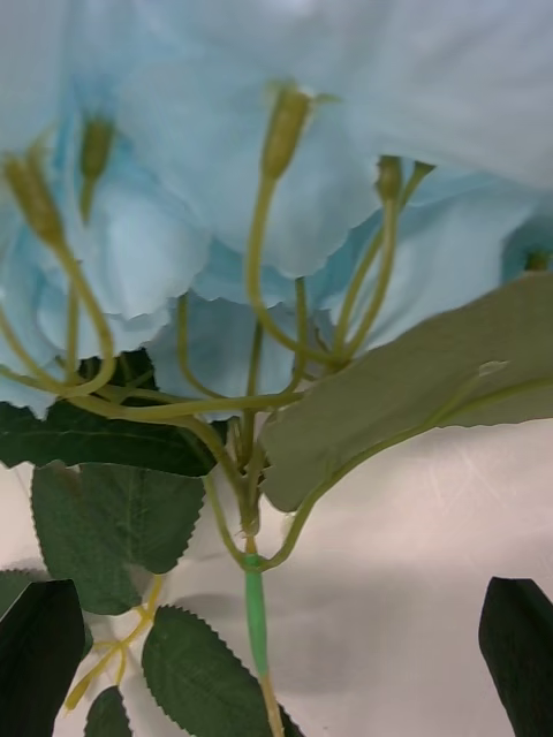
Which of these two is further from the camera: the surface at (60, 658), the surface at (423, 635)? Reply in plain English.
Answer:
the surface at (423, 635)
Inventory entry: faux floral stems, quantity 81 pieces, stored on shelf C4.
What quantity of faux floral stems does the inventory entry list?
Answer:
The entry lists 81 pieces.
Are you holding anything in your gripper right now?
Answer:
No, the gripper's fingers are open with nothing held between them.
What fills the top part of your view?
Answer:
Light blue artificial flower petals fill the top of the view.
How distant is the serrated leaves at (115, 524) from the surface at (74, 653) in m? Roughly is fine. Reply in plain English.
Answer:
roughly 0.05 m
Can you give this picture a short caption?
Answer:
Artificial bouquet on a pale surface
